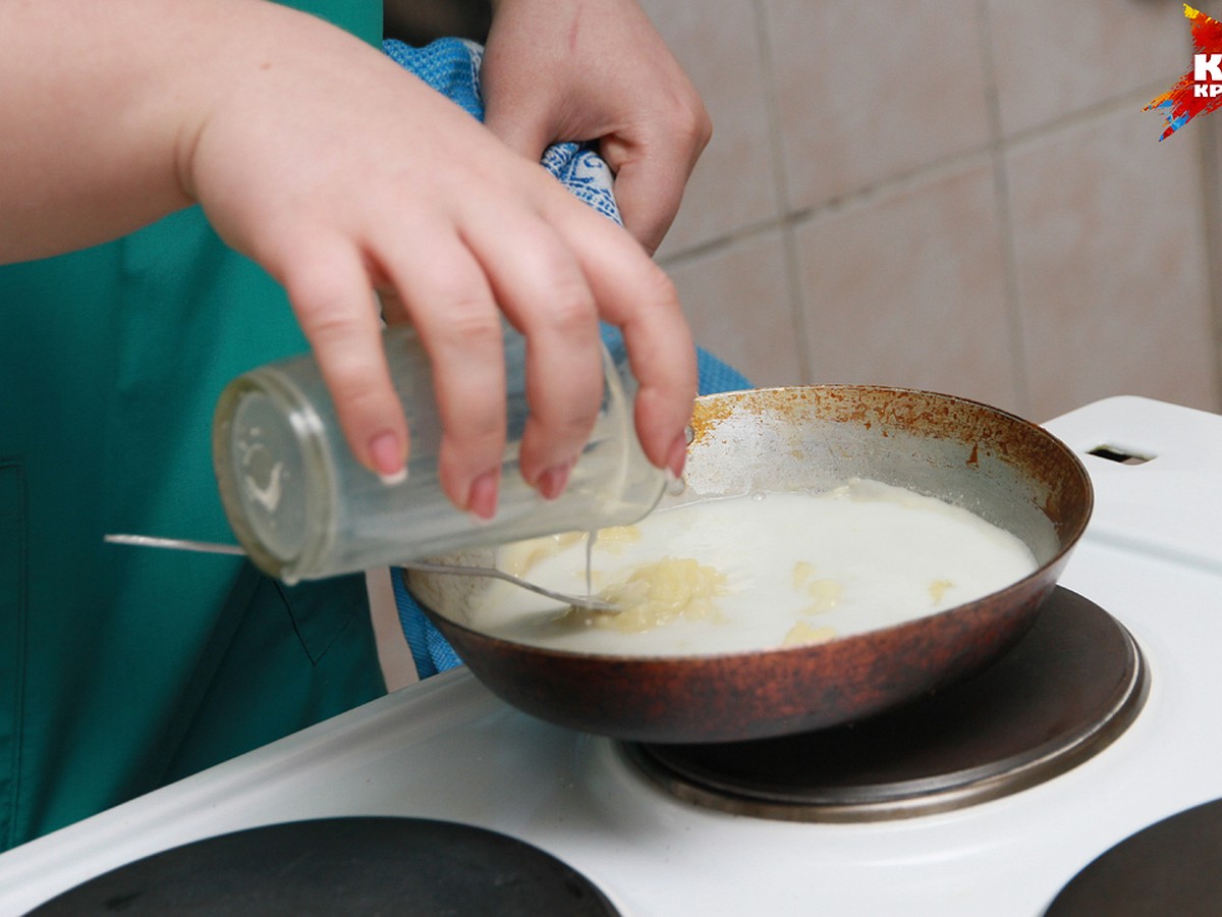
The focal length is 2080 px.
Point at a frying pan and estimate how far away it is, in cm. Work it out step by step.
Location: (844, 664)
Edge pixels: (512, 703), (1069, 453)
Span in pixels = √((1069 - 512)² + (703 - 453)²) = 611 px
Physical span ≈ 19.8 cm
Distance = focal length × physical span / span in pixels = 2080 × 19.8 / 611 = 67.4 cm
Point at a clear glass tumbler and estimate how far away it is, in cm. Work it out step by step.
Location: (410, 516)
Edge pixels: (216, 476), (664, 472)
Span in pixels = √((664 - 216)² + (476 - 472)²) = 448 px
Physical span ≈ 13.6 cm
Distance = focal length × physical span / span in pixels = 2080 × 13.6 / 448 = 63.1 cm
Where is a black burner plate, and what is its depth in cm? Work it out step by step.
Location: (934, 735)
Edge pixels: (670, 790), (1147, 677)
Span in pixels = √((1147 - 670)² + (790 - 677)²) = 490 px
Physical span ≈ 16.4 cm
Distance = focal length × physical span / span in pixels = 2080 × 16.4 / 490 = 69.6 cm
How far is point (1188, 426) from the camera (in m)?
0.94
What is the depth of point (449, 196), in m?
0.62
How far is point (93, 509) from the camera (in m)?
0.89
